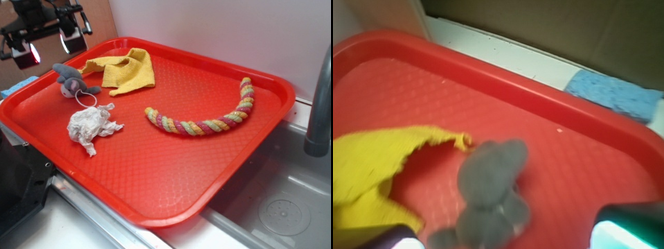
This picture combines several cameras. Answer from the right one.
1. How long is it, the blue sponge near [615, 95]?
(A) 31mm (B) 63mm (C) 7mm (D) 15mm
B
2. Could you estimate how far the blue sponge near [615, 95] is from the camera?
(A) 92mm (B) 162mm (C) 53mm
B
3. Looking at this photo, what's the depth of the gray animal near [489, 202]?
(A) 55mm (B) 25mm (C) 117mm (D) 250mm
C
